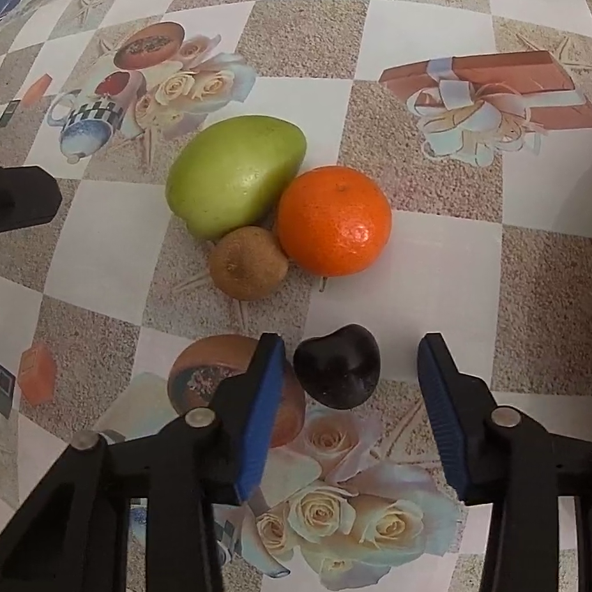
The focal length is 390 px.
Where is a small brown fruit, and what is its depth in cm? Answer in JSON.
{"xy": [248, 264], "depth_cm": 12.1}
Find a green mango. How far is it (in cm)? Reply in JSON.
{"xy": [237, 166], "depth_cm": 12.0}
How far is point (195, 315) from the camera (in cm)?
13.8
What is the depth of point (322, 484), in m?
0.114
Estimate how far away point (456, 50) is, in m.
0.167
